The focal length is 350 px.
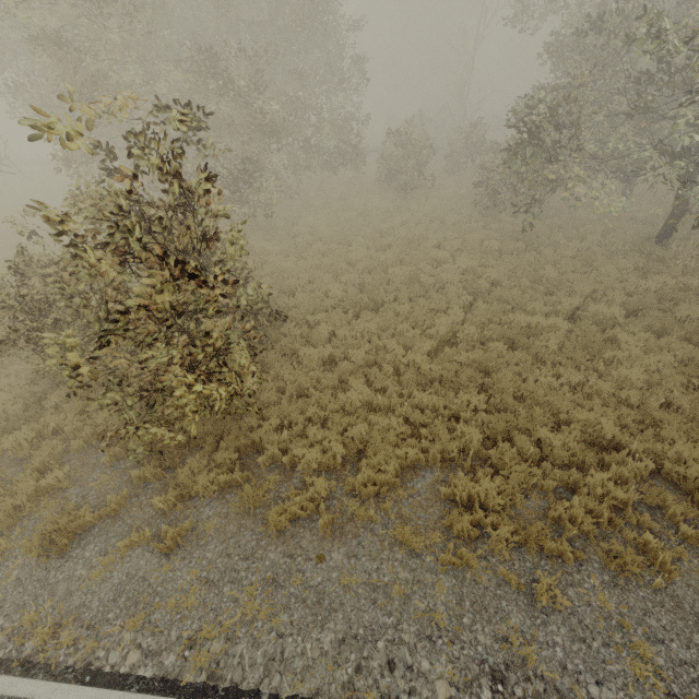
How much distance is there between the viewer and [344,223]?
1683 centimetres

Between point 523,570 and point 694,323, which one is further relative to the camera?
point 694,323

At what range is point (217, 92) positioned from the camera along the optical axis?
44.3 feet

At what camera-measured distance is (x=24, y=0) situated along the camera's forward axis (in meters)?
8.51

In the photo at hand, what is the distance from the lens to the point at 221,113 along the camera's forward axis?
13.8 m

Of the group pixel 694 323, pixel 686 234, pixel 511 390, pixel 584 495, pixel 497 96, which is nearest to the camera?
pixel 584 495

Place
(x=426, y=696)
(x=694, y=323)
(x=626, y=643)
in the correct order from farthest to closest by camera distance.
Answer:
1. (x=694, y=323)
2. (x=626, y=643)
3. (x=426, y=696)

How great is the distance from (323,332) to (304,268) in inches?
177

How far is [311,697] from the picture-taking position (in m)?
4.22

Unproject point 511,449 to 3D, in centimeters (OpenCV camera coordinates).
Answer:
(308, 190, 663)

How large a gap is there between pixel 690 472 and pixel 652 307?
6700 mm

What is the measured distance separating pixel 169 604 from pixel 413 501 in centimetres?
398

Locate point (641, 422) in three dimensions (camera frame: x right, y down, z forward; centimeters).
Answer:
(620, 154, 742)

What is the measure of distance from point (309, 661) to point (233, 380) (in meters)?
3.77

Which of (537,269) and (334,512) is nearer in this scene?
(334,512)

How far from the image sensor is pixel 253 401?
19.7 ft

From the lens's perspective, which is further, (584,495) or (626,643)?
(584,495)

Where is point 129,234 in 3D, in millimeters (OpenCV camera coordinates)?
(-2055, -1076, 3264)

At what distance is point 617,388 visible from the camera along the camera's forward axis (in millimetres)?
8125

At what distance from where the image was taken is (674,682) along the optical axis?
14.0ft

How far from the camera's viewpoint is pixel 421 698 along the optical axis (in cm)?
420

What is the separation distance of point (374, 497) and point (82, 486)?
5.50m
